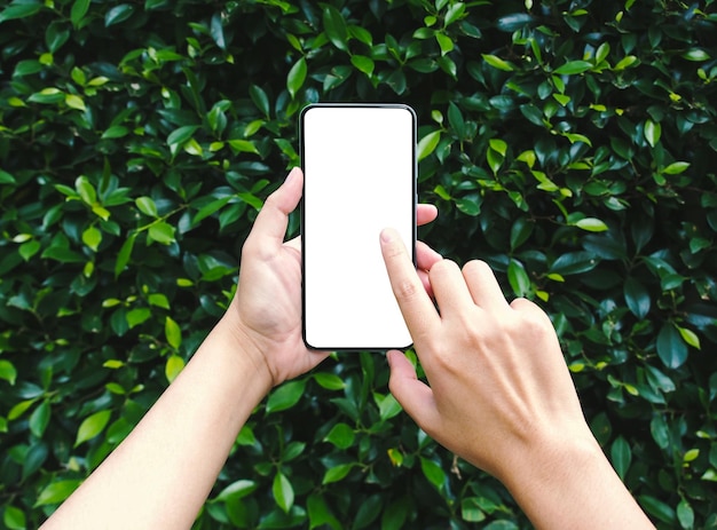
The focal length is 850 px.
Q: The phone bezel — depth?
A: About 53.9 centimetres
Q: I'd like the distance from the camera to the surface at 581,81.
A: About 64.1 centimetres
Q: Please verify whether the lens is less than 140 centimetres from the surface at 631,132.
A: Yes
Q: Please determine how far apart the surface at 581,81 and the phone bezel at 304,227 are.
A: About 25.5 centimetres
Q: Tell me how far into the scene the surface at 714,267 sits, measured from the camera.
A: About 65.0 centimetres
Q: Let me know the depth of the surface at 540,160.
A: About 64.2 centimetres
Q: The surface at 714,267 to the surface at 540,160, how far?
A: About 15.8 centimetres
